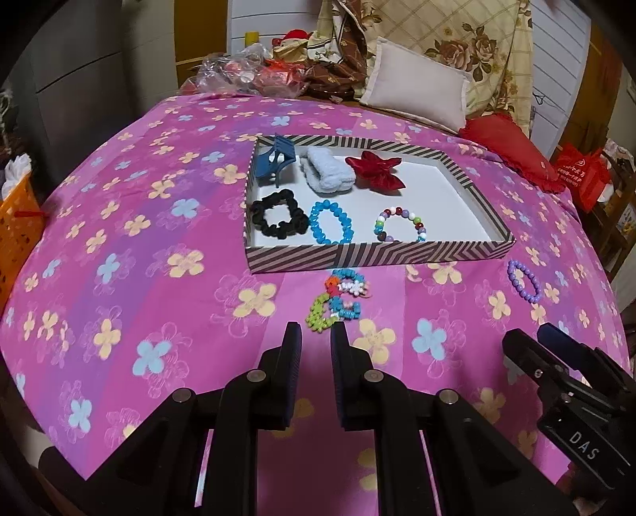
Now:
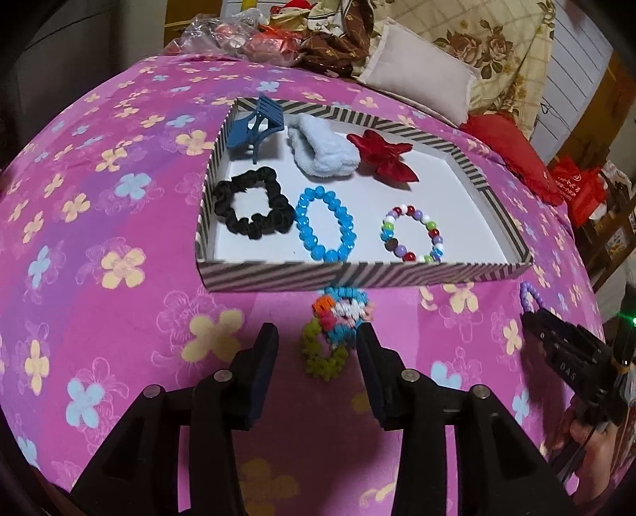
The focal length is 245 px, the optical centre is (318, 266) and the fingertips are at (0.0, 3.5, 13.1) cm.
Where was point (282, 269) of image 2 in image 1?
[299, 251]
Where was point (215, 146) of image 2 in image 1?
[248, 176]
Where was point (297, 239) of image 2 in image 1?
[311, 237]
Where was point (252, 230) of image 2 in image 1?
[279, 232]
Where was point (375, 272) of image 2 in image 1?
[363, 251]
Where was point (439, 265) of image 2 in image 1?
[414, 243]
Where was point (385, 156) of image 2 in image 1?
[377, 171]
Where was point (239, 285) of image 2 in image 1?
[273, 266]
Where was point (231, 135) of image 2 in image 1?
[257, 167]
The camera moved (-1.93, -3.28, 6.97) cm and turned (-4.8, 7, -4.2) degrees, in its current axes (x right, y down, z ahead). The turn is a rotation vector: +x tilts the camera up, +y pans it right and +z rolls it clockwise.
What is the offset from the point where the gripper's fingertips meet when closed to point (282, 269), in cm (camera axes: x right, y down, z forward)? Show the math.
Same point in image 1: (299, 251)
Lens distortion: small
Without the rotation = (299, 251) rotated by (4.8, -7, 4.2) degrees = (270, 227)
Parallax in y = 227 − 269 = -42 px
Pixels from centre = 227 − 266 = -39 px
Depth = (focal length × move down − pixels from centre × move ahead) / parallax = (245 × (-3.28) − (-39) × 6.97) / (-42) = (-803.6 − (-271.83)) / (-42) = -531.77 / (-42) = 12.7 cm
Right of the camera = (x − centre x) × depth / focal length = (282 − 318) × 12.7 / 245 = -1.9 cm
Down from the camera = (y − centre y) × depth / focal length = (269 − 266) × 12.7 / 245 = 0.2 cm
From the fingertips = (right, down, depth) − fingertips = (-1.9, 0.2, 12.7) − (0.0, 3.5, 13.1) = (-1.9, -3.3, -0.4) cm
Between the fingers? no
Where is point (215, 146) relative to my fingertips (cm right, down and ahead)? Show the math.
Same point in image 1: (248, 176)
Lens distortion: too large to triangulate
Depth ≈ 16.1 cm
Right of the camera ≈ -7.9 cm
Down from the camera ≈ -9.3 cm
From the fingertips = (right, down, depth) − fingertips = (-7.9, -9.3, 16.1) − (0.0, 3.5, 13.1) = (-7.9, -12.8, 3.0) cm
Between the fingers? no
